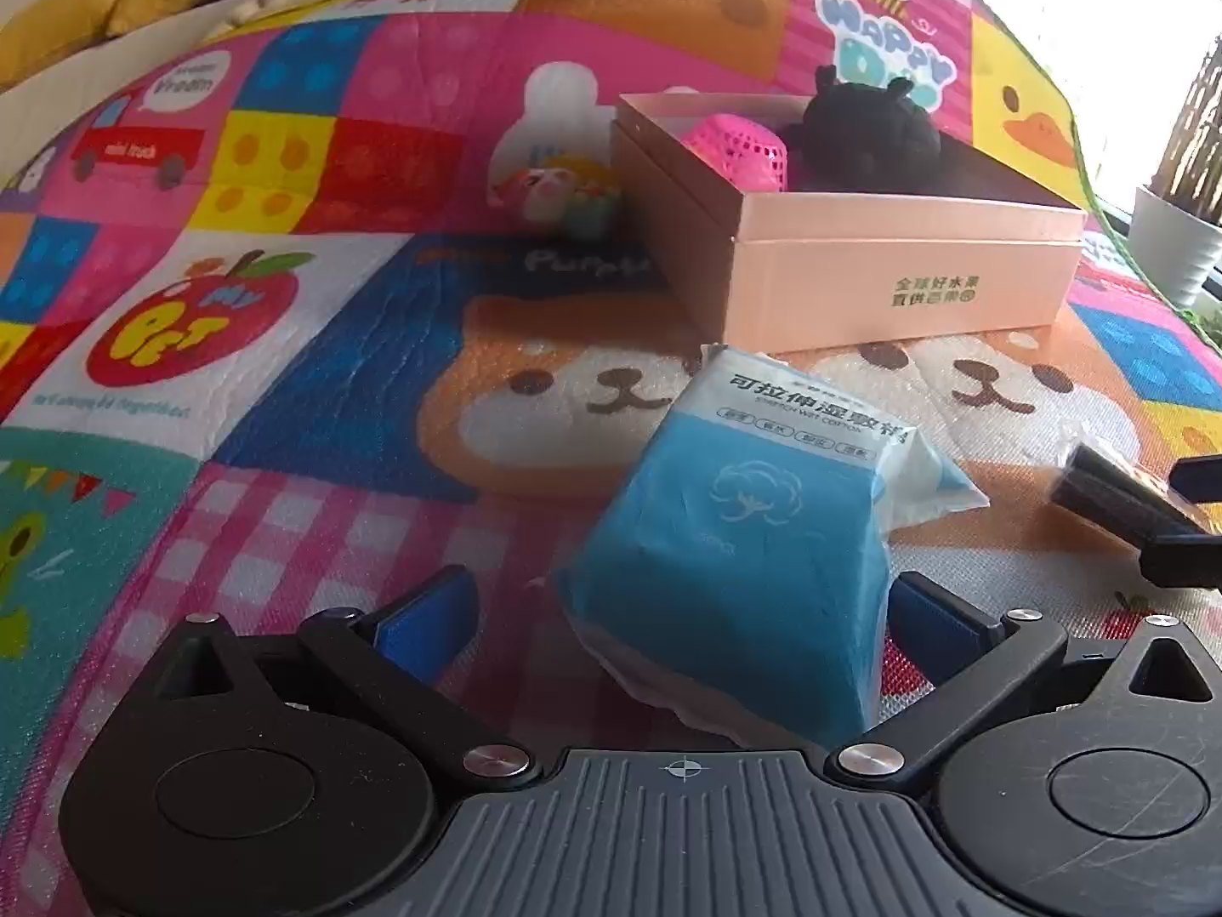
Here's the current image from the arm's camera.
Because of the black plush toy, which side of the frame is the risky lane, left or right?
right

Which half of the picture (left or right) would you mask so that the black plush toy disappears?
right

